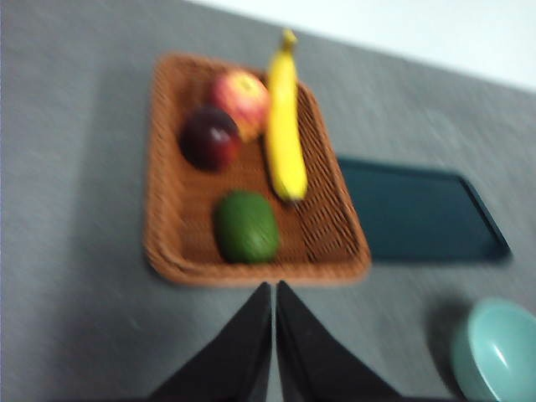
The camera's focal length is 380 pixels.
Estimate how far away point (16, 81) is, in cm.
40.6
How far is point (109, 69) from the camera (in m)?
0.468
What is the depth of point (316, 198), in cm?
40.8
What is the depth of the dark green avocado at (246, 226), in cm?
34.3
